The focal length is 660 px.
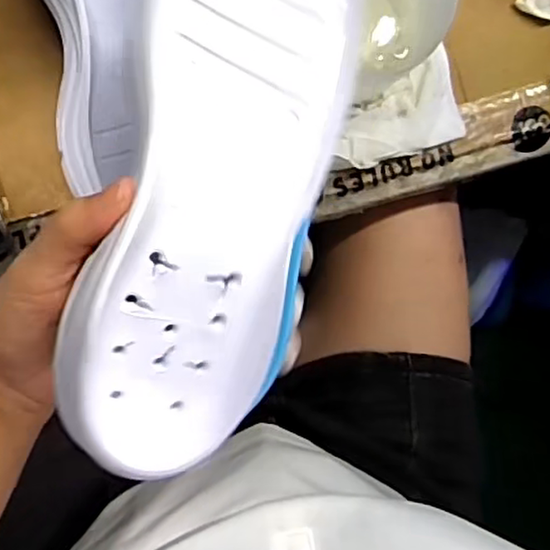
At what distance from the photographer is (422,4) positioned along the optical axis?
390mm

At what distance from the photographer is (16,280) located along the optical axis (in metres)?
0.252

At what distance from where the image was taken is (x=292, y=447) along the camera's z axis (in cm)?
45.1

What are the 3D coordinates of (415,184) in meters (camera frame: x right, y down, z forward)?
(0.102, -0.066, 0.467)

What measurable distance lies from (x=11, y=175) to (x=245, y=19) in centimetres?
22.5

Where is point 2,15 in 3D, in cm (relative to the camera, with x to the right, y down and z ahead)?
(-17.6, -16.9, 42.1)

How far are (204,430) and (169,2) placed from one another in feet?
0.540

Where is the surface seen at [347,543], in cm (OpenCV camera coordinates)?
(3.2, 11.6, 29.2)

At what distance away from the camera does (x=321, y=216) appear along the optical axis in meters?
0.461

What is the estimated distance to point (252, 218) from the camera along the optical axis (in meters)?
0.263

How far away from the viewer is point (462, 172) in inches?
18.60

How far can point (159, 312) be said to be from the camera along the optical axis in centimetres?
25.9

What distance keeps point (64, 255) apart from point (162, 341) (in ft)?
0.168

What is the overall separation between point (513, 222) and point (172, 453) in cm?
84.9

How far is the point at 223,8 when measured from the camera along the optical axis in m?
0.252

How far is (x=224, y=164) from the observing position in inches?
10.17
